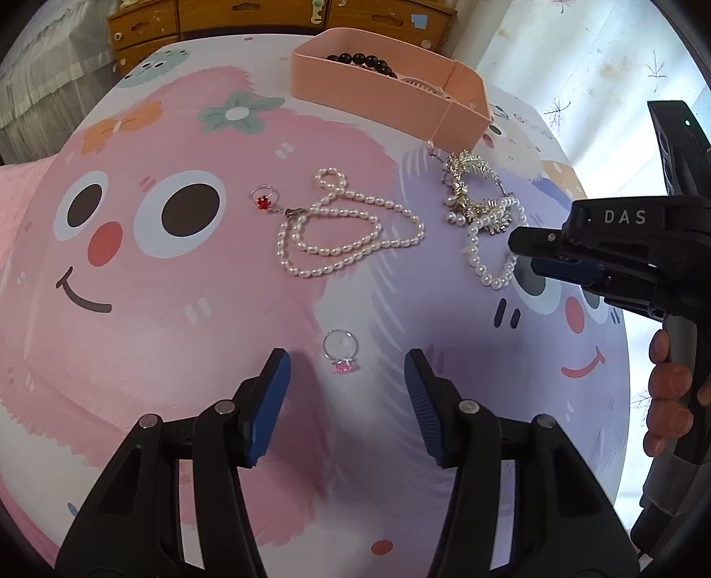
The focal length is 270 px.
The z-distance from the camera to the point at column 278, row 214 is 16.0 centimeters.
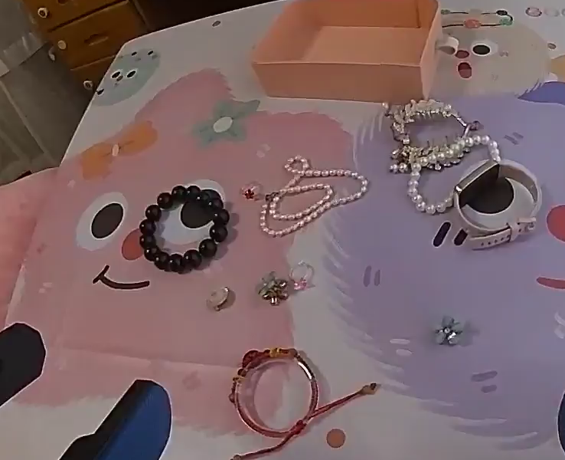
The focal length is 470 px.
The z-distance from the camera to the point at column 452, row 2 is 49.9 centimeters.
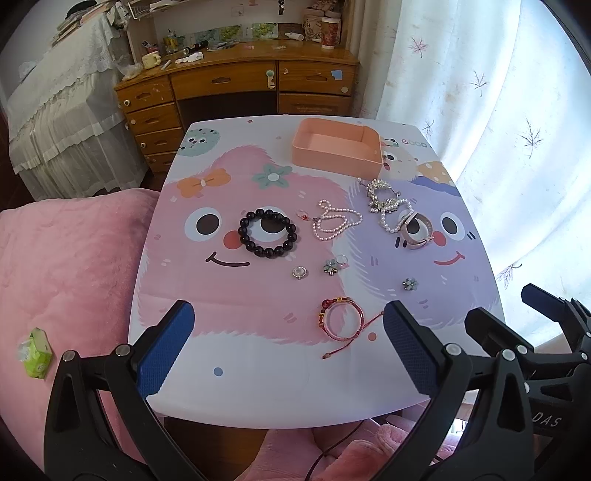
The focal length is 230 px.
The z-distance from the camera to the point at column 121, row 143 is 101.4 centimeters.
